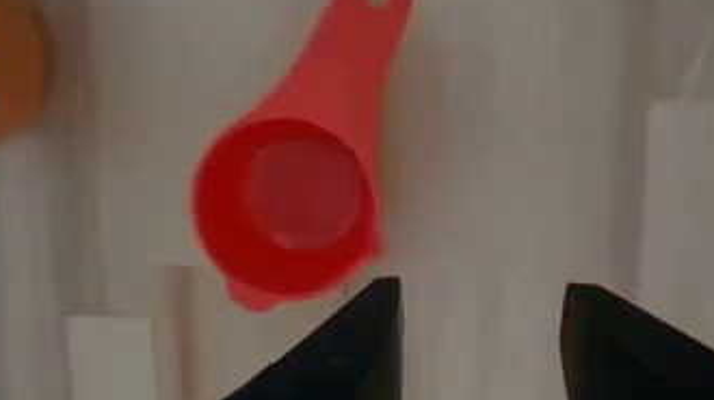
> Would you say the end effector should go up or down, in its camera view, to point directly at the orange cup @ x=5, y=64?
up
> Along the approach direction, how far must the gripper still advance to reach the orange cup @ x=5, y=64? [inches] Round it. Spell it out.
seven inches
> Give me the side offset to the orange cup @ x=5, y=64, measured from the fingertips. [inches] Round it. Spell it out.
left: seven inches
